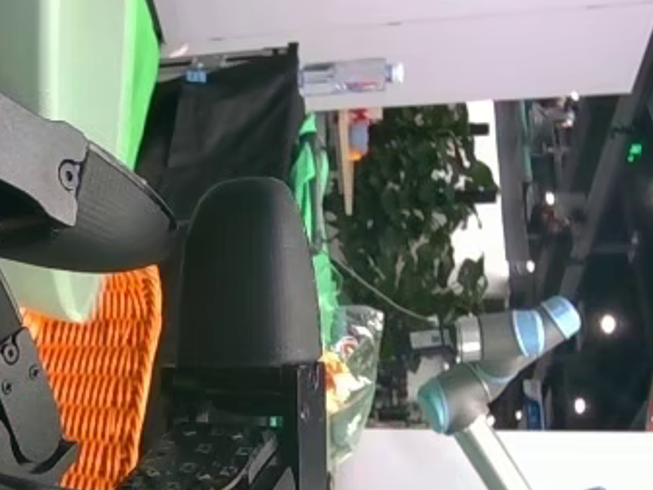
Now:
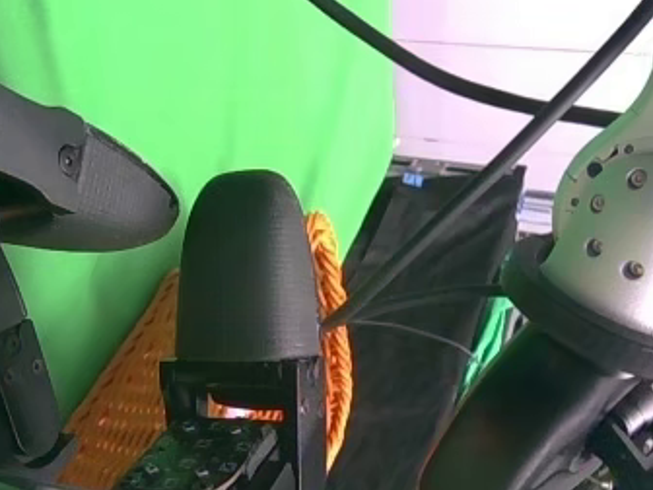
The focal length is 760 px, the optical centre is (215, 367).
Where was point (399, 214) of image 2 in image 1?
[190, 113]
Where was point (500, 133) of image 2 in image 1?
[280, 19]
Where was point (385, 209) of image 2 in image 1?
[176, 110]
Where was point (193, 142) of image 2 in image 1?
out of view
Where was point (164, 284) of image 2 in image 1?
out of view
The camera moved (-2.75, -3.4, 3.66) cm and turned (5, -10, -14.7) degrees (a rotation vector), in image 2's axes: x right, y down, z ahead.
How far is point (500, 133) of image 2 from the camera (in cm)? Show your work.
Same point in image 1: (280, 19)
Lens distortion: small
With the camera's turn undone = (280, 19) rotated by (-5, 10, 14.7) degrees = (491, 128)
Disparity in x = 491 − 500 = -9 px, too small to triangulate
Depth by eye ≈ 276.0 cm
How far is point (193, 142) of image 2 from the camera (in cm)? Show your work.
Same point in image 1: out of view, so can't triangulate
Depth by eye ≈ 43.2 cm
